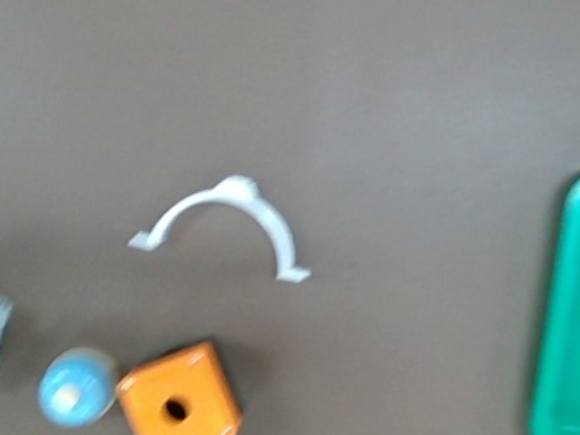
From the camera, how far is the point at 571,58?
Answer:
58.6 centimeters
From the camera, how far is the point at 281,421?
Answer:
62.5 centimeters
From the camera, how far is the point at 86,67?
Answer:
62.4 centimeters
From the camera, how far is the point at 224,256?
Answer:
62.1 centimeters
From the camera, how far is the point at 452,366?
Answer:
60.9 centimeters
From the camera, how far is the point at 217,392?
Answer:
56.2 centimeters
